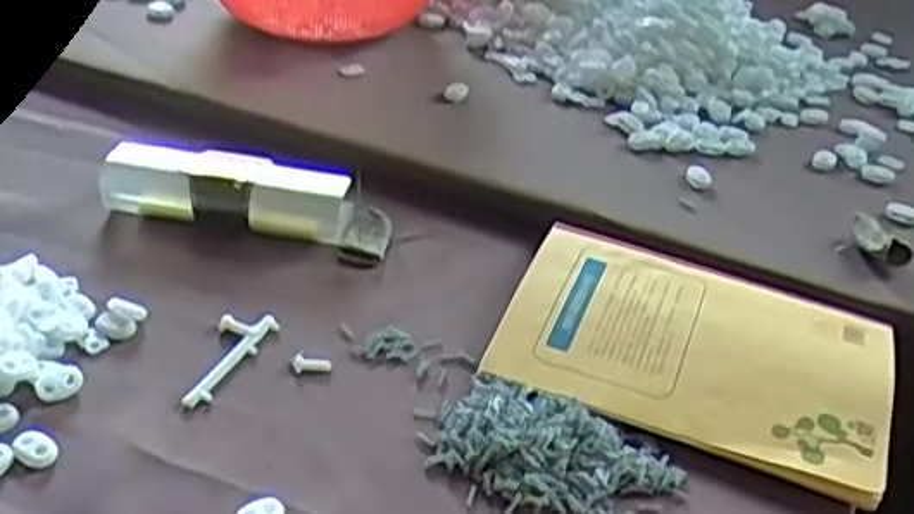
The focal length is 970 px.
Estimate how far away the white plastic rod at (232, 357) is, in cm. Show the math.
Edges: (270, 314), (182, 407)
Actual span ≈ 6.8 cm
Apparent span = sqrt((270 - 182)^2 + (407 - 314)^2) = 128 px
Depth = focal length * actual span / apparent span = 970 * 6.8 / 128 = 51.5 cm
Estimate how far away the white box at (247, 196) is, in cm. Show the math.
Edges: (101, 166), (393, 230)
Actual span ≈ 18.7 cm
Apparent span = sqrt((393 - 101)^2 + (230 - 166)^2) = 299 px
Depth = focal length * actual span / apparent span = 970 * 18.7 / 299 = 60.7 cm
